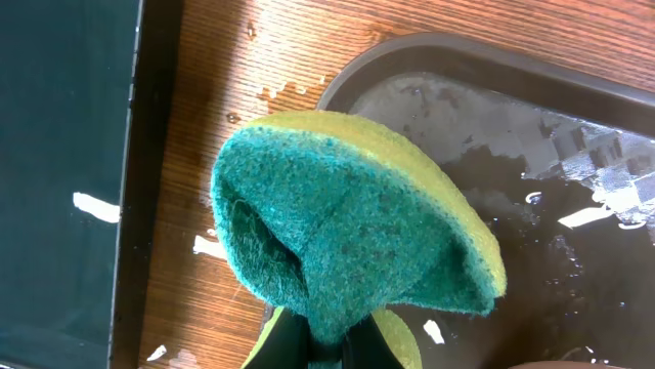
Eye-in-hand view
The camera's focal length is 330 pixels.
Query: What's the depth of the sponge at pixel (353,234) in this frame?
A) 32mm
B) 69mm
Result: B
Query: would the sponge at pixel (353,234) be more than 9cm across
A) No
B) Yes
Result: A
